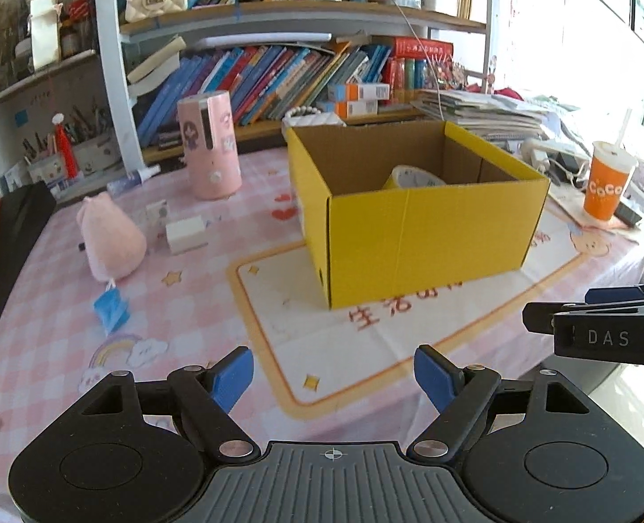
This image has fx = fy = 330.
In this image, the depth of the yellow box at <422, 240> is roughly 283 mm.
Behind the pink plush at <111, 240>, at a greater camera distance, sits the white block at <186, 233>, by 64 mm.
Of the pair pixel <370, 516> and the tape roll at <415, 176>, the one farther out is the tape roll at <415, 176>.
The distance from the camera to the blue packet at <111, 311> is 293 mm.
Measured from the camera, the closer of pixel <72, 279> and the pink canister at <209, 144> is pixel <72, 279>.
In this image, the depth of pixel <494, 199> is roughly 272 mm.
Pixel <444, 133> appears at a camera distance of 449 mm.
